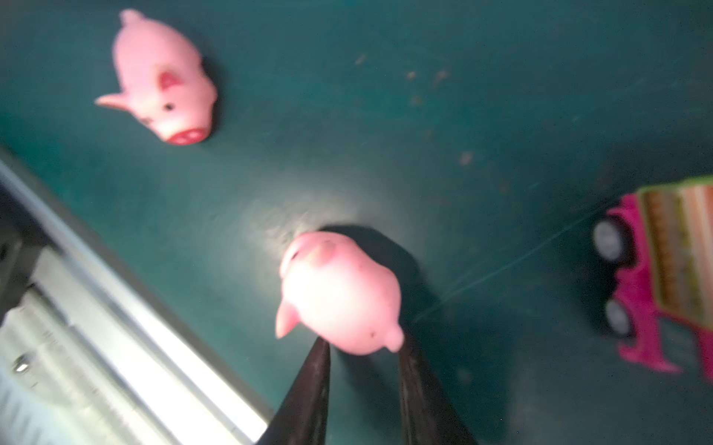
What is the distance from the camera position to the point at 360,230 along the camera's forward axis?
0.338 feet

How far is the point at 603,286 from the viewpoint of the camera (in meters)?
0.082

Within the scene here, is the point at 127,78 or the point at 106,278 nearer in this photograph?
the point at 127,78

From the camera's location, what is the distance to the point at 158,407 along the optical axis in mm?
129

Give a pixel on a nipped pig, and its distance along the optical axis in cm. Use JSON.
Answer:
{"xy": [339, 293], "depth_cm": 7.8}

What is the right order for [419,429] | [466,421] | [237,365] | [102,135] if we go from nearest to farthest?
[419,429] < [466,421] < [237,365] < [102,135]

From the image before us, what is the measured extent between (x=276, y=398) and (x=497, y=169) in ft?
0.428

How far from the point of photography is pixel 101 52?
5.48 inches

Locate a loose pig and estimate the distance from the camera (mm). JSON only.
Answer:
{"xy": [162, 81], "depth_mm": 100}

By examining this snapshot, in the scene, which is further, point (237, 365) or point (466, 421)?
point (237, 365)

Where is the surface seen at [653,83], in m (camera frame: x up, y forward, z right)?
(0.036, 0.080, 0.095)

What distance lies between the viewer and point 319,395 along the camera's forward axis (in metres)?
0.070

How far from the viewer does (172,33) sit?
10.8cm

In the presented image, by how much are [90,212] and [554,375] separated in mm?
232

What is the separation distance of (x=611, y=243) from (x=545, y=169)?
0.090 feet

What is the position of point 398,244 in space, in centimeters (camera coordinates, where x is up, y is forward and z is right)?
(-1.5, 9.9, 1.6)

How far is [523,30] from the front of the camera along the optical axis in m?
0.089

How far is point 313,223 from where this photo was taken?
0.354 feet

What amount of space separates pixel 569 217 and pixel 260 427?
15.0 cm
